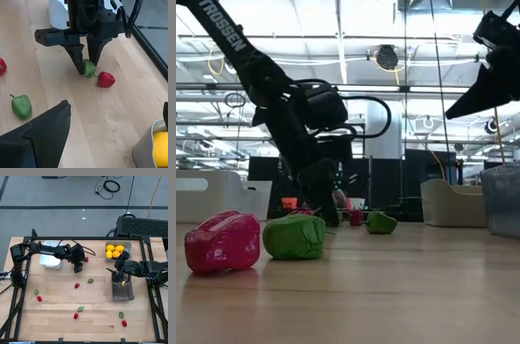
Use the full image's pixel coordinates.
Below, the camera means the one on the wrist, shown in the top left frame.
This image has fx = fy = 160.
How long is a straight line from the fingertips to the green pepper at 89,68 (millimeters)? It measures 234 millimeters.
